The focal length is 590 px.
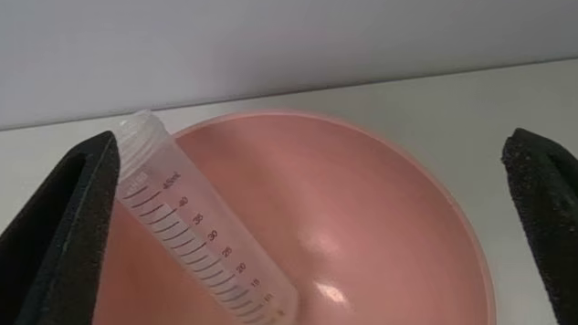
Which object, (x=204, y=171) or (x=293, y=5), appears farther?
(x=293, y=5)

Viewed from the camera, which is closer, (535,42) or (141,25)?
(141,25)

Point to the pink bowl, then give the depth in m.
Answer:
(395, 284), 0.247 m

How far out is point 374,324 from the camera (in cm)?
25.4

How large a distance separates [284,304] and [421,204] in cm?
6.9

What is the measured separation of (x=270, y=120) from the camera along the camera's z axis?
0.805 ft

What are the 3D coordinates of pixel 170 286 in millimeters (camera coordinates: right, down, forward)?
(-53, 55, 257)

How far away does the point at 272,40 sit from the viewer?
30.3cm

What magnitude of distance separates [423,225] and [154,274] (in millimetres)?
114

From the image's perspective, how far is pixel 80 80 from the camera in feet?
0.993

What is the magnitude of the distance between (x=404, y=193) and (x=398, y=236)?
0.020 m

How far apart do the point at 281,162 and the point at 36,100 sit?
14.6 centimetres

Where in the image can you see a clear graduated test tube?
[204, 238]

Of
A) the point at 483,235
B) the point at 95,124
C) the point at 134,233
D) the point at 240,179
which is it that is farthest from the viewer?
the point at 95,124

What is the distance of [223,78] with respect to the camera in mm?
323

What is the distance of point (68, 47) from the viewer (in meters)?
0.280

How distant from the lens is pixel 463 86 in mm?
344

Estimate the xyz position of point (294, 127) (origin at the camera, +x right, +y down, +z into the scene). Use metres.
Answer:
(0.002, -0.015, 0.247)

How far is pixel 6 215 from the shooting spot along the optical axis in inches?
12.15
